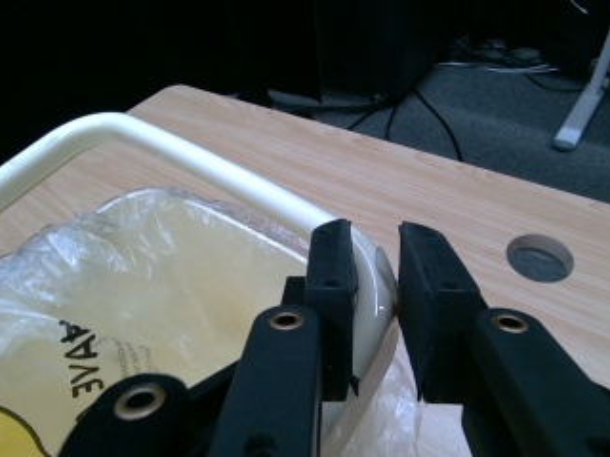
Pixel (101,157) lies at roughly 51.9 centimeters from the camera.
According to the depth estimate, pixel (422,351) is 7.8 centimeters from the camera.
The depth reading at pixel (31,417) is 18.5 centimeters.
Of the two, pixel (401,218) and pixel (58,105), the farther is pixel (58,105).
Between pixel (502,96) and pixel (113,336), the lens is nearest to pixel (113,336).
